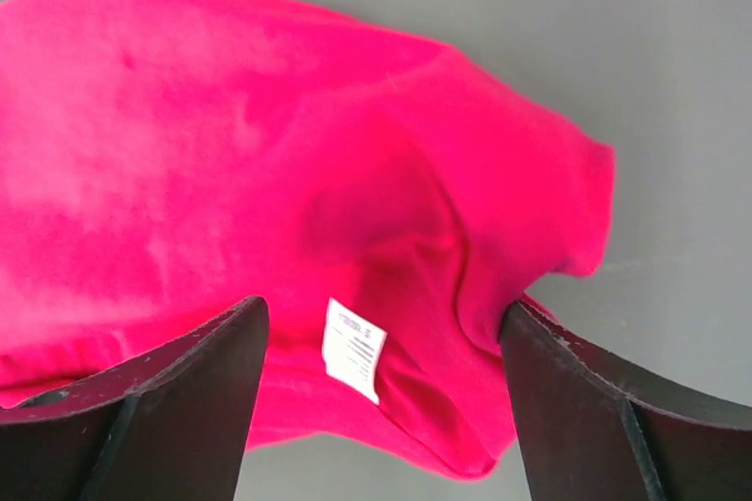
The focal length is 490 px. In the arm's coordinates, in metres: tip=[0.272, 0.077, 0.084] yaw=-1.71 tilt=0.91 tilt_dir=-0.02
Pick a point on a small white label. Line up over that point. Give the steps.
Small white label: pixel (353, 349)
Spot straight below the gripper: (393, 298)
Gap right in the image ≈ -0.016 m
Gap up in the image ≈ -0.020 m
Image right, in the arm's axes = (cos(yaw), sin(yaw)) = (cos(-1.71), sin(-1.71)) = (-0.139, -0.990)
Image up, in the arm's axes = (-sin(yaw), cos(yaw)) = (0.990, -0.139)
Move = gap right · image right + gap up · image up = -0.016 · (-0.139, -0.990) + (-0.020) · (0.990, -0.139) = (-0.018, 0.019) m
New position = tip + move = (0.272, 0.077) + (-0.018, 0.019) = (0.254, 0.096) m
Length of the move = √((-0.018)² + 0.019²) = 0.026 m
Already lined up (within 0.02 m)? 0.026 ≥ 0.02, so no
